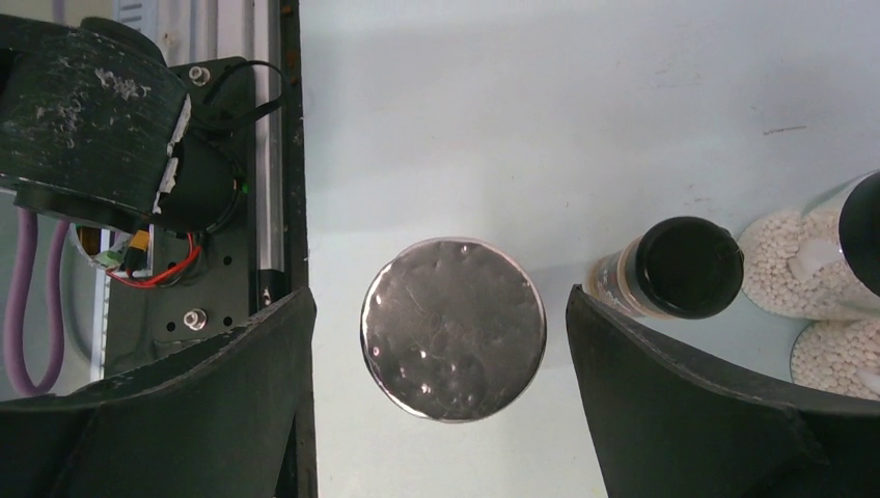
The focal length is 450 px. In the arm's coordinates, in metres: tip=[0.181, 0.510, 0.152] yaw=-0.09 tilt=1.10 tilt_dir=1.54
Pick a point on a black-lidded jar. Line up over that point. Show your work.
Black-lidded jar: at (674, 277)
Spot straight below the gripper: (438, 299)
Gap right in the image ≈ 0.087 m
Gap up in the image ≈ 0.010 m
Image right, in the arm's axes = (cos(yaw), sin(yaw)) = (cos(-0.09), sin(-0.09)) = (0.996, -0.090)
Image up, in the arm's axes = (-sin(yaw), cos(yaw)) = (0.090, 0.996)
Move = gap right * image right + gap up * image up = 0.087 * (0.996, -0.090) + 0.010 * (0.090, 0.996) = (0.088, 0.002) m
Goal = tip + move = (0.181, 0.510) + (0.088, 0.002) = (0.269, 0.512) m
Distance to move = sqrt(0.088^2 + 0.002^2) = 0.088 m
Lined up to begin with (within 0.02 m)? 0.088 >= 0.02, so no
